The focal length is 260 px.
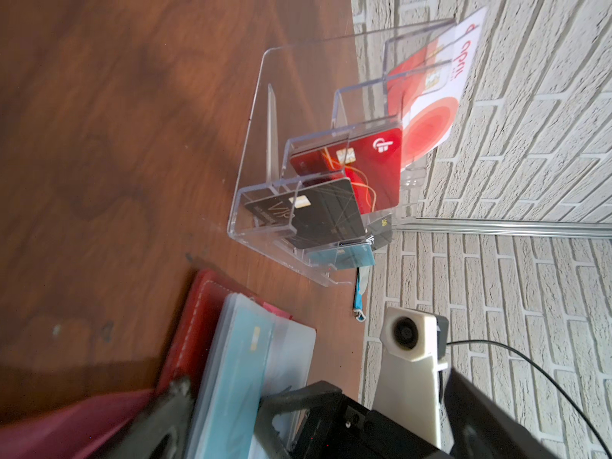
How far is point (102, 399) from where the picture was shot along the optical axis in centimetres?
7.5

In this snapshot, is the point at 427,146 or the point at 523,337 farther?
the point at 523,337

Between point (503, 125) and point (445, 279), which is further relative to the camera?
point (445, 279)

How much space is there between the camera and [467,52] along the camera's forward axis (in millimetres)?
137

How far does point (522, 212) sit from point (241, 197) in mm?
892

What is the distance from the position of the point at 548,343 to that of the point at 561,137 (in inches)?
19.26

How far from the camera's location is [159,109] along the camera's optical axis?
0.093m

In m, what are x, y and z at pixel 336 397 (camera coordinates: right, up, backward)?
(0.022, -0.113, -0.180)

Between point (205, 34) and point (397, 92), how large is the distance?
0.093 metres

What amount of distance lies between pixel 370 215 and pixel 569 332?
31.98 inches

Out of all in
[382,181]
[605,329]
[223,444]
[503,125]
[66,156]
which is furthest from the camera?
[605,329]

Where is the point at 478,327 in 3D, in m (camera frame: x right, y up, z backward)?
(0.490, -0.259, -0.691)

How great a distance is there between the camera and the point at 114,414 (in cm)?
7.7

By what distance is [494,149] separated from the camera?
22.03 inches

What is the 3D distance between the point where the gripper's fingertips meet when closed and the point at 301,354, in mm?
105

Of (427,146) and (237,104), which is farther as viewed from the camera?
(427,146)

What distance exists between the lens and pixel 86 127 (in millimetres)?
73

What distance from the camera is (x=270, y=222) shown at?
0.509 ft

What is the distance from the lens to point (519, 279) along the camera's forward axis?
71.2 cm

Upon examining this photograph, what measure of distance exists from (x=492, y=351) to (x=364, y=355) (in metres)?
0.347

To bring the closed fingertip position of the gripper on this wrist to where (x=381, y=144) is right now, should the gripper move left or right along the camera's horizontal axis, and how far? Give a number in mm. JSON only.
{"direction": "right", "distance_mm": 33}

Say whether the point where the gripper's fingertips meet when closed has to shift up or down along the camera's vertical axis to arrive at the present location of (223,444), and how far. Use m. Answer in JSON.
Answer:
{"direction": "down", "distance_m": 0.030}

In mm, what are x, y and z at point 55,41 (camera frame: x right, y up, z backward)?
(-60, 42, -67)

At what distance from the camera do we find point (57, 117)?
0.067 metres

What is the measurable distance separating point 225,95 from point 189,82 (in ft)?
0.069

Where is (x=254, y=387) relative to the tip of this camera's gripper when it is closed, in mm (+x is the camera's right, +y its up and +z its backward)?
(-31, -22, -40)

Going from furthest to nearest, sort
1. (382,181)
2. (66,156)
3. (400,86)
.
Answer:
(382,181), (400,86), (66,156)
